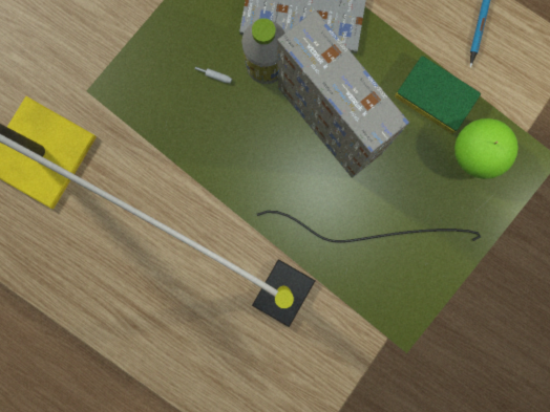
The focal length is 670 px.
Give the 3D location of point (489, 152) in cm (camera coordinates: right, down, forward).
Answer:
(28.6, -7.1, 89.3)

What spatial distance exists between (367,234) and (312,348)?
181 mm

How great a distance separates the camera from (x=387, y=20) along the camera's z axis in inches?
39.03

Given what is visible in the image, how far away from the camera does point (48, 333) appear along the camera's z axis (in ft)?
5.782

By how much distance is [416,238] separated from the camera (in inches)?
37.73

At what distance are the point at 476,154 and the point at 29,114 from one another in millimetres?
631

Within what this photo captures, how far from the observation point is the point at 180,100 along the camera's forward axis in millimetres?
981

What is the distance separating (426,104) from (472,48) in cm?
11.4

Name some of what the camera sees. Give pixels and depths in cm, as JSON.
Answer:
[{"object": "bottle", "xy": [261, 50], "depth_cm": 86.8}, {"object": "marker", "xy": [481, 22], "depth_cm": 97.8}, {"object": "sponge", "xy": [438, 94], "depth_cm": 95.1}]

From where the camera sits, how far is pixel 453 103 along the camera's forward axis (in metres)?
0.950

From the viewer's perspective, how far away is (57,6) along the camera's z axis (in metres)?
0.999

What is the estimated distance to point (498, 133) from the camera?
896 mm

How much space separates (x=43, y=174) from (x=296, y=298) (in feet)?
1.322

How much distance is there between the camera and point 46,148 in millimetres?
963

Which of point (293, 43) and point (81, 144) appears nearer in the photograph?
point (293, 43)

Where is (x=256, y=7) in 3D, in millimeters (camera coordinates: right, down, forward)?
(-27, -290, 982)
